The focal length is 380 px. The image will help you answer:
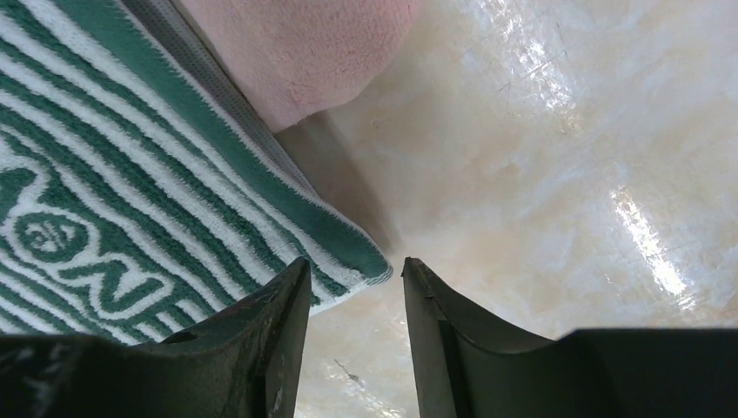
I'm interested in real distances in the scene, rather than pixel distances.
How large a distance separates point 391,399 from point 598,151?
17.5 cm

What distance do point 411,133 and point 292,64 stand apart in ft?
0.163

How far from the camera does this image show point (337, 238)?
0.154m

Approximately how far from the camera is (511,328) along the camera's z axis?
79 mm

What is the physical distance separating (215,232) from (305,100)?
7.1cm

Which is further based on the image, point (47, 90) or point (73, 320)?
point (73, 320)

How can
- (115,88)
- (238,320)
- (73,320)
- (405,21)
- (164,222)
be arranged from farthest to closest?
(73,320) → (164,222) → (115,88) → (405,21) → (238,320)

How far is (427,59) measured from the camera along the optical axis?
0.128m

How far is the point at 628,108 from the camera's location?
131mm

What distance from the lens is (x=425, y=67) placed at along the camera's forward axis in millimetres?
130

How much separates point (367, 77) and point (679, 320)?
0.610 ft

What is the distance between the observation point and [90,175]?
5.86 inches

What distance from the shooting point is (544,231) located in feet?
0.521

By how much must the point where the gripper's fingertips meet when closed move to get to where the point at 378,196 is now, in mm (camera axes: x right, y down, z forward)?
(8, -27, 7)

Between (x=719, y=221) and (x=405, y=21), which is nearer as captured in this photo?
(x=405, y=21)

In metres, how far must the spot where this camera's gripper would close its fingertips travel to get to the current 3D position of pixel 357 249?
0.009

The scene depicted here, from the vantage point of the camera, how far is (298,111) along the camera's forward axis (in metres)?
0.129

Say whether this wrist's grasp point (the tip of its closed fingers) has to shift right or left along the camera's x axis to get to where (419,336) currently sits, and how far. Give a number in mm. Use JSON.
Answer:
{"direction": "right", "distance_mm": 18}

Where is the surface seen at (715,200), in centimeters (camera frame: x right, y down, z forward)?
(13.6, -0.4, 14.6)

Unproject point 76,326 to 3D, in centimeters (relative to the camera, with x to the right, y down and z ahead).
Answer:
(-15.3, 6.0, 19.4)

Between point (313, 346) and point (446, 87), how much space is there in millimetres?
150

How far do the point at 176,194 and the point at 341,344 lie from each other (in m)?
0.113

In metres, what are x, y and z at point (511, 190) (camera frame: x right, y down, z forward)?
(0.057, -0.009, 0.151)

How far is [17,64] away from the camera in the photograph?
131mm

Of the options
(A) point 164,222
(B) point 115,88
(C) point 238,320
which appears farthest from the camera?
(A) point 164,222

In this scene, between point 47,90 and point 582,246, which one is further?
point 582,246

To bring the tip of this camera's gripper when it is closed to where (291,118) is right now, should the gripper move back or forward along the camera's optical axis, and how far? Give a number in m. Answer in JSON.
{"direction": "back", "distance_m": 0.019}
